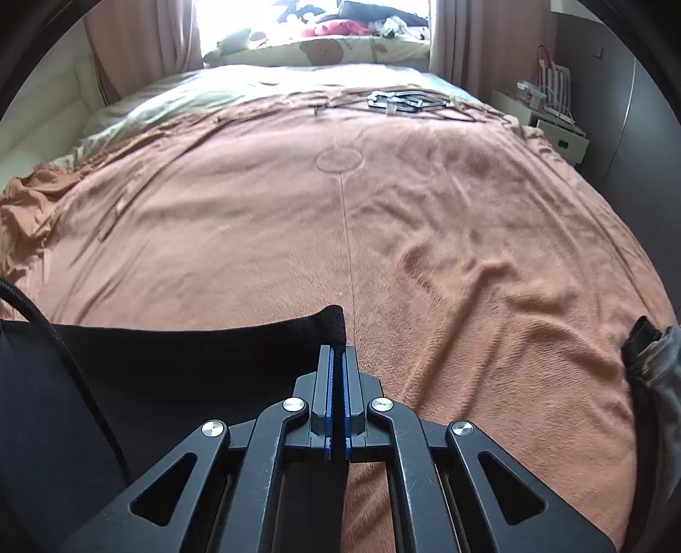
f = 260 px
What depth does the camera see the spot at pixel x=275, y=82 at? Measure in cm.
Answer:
About 63.3 centimetres from the camera.
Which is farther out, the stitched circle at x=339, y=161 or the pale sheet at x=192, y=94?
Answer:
I think the pale sheet.
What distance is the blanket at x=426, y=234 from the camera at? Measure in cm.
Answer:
Close to 22.6 centimetres.
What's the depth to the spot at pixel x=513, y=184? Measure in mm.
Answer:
Approximately 247 millimetres.
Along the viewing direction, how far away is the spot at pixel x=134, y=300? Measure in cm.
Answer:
21.1 centimetres, roughly.
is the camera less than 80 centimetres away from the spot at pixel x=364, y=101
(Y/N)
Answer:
Y
